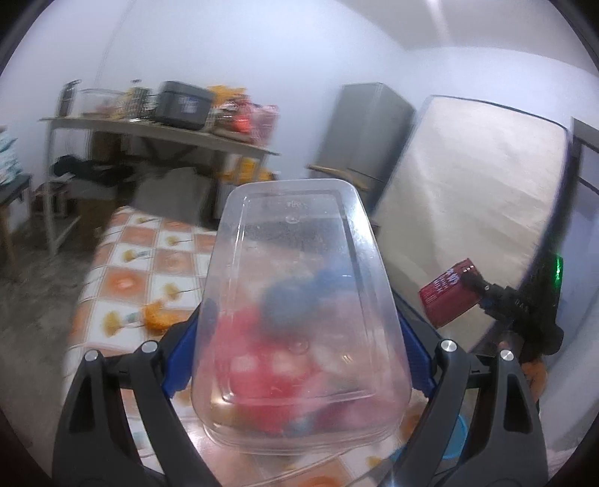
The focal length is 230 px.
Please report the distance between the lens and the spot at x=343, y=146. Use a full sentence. Relative to the camera, the spot at x=343, y=146 sits at a depth of 77.7 inches.
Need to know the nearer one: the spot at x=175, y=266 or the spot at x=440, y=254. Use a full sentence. Of the spot at x=175, y=266 and the spot at x=440, y=254, the one in front from the camera's view is the spot at x=175, y=266.
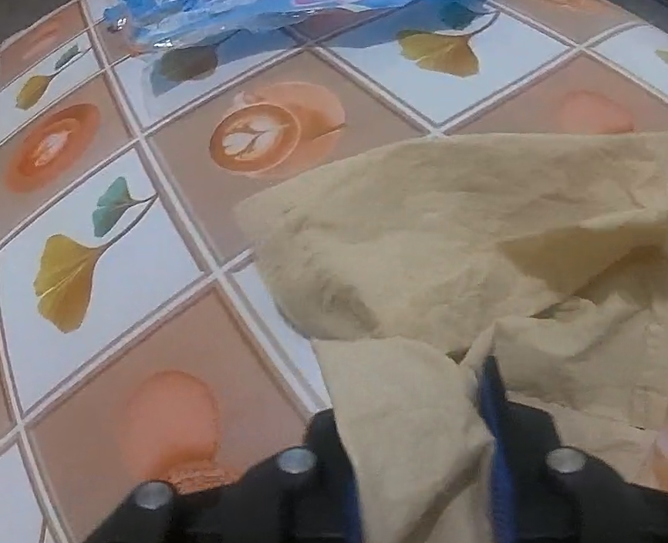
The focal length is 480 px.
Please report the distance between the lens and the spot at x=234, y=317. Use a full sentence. Relative to the camera, the spot at x=234, y=317 sits at a depth of 6.0 inches.
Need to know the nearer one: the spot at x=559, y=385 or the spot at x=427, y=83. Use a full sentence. Of the spot at x=559, y=385 and the spot at x=427, y=83, the one in front from the camera's view is the spot at x=559, y=385.
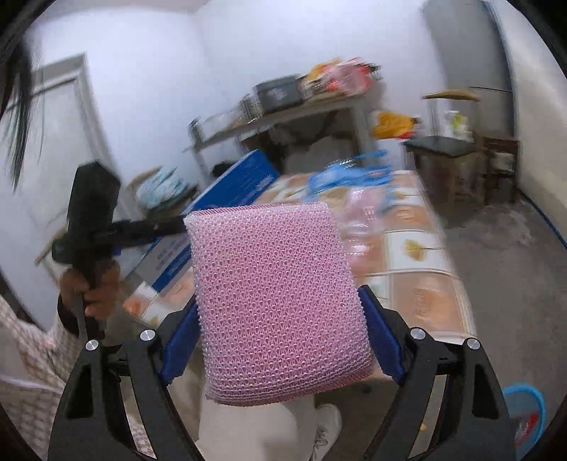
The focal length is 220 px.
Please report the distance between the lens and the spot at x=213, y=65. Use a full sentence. Relative to the camera, the spot at x=213, y=65 sits at a depth of 82.3 inches.
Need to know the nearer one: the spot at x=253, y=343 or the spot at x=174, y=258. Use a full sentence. Of the spot at x=253, y=343 and the spot at x=174, y=258, the one in front from the camera's view is the spot at x=253, y=343.
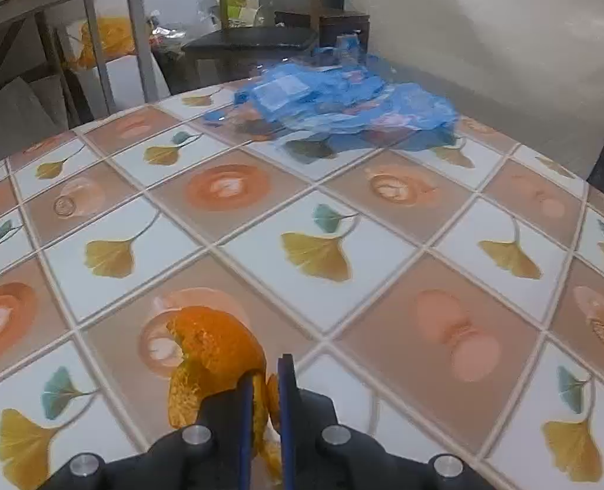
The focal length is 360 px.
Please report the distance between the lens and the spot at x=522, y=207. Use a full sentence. Relative to the camera, the spot at x=522, y=207 sits at a depth of 10.6 inches.
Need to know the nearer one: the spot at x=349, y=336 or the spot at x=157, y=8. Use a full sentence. Of the spot at x=349, y=336 and the spot at x=157, y=8, the one in front from the camera's view is the spot at x=349, y=336.
